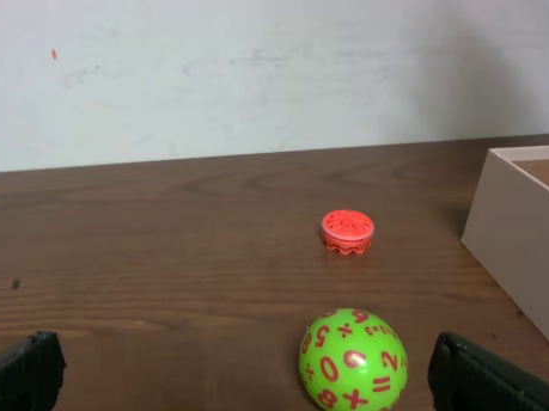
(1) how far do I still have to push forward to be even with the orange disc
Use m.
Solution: 0.277 meters.
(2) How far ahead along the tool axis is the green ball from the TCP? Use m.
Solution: 0.092 meters.
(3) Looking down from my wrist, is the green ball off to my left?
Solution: No.
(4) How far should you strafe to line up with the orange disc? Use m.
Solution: 0.108 meters right.
